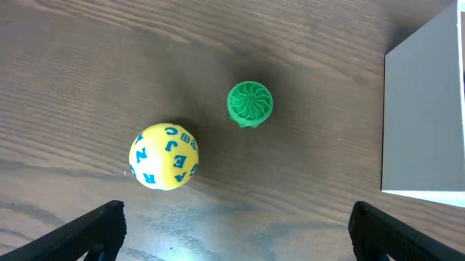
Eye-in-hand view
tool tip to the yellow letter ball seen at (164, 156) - 12.6 centimetres
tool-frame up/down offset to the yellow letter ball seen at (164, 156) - down by 3.8 centimetres
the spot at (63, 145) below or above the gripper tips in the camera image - above
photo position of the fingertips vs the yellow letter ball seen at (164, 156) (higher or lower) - lower
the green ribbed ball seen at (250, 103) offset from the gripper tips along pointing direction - 17.7 centimetres
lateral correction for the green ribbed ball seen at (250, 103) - right by 1.8 centimetres
